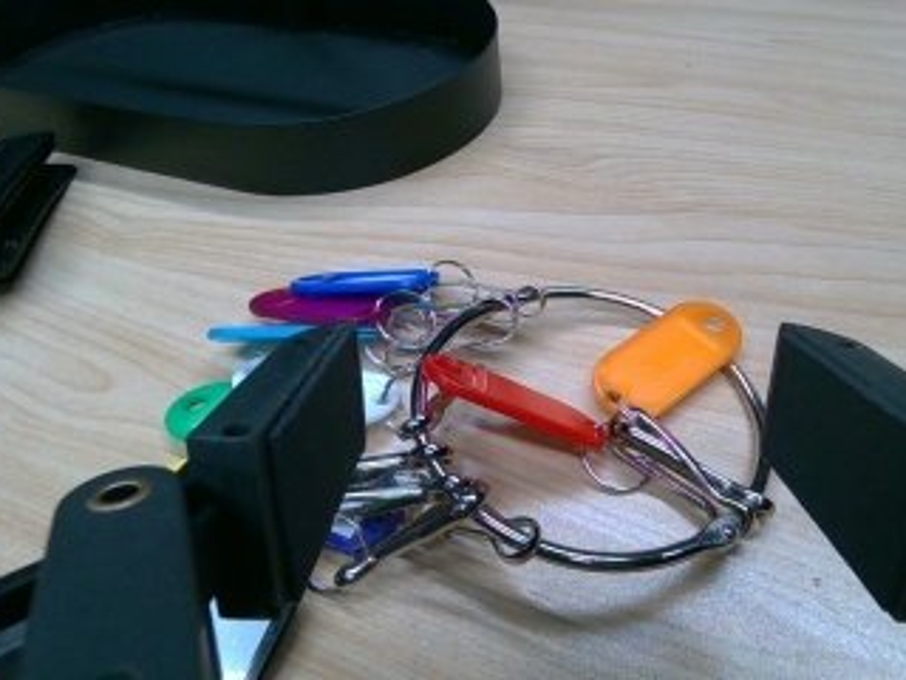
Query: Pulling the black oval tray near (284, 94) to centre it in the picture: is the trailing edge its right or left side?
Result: left
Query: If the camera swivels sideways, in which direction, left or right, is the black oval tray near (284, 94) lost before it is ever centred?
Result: right
